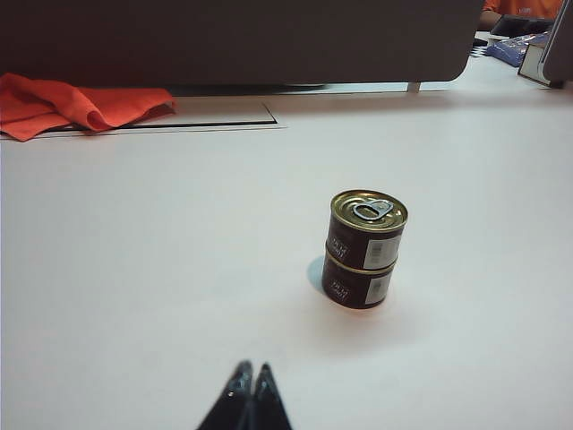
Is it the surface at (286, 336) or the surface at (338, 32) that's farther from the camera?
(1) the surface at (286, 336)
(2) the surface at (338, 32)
(2) the surface at (338, 32)
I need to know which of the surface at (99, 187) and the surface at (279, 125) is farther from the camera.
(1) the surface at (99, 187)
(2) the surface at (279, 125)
(2) the surface at (279, 125)
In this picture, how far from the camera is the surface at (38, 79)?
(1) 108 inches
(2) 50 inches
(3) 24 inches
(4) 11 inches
(3) 24 inches
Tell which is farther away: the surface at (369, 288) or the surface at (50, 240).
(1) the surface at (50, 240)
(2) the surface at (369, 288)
(1) the surface at (50, 240)
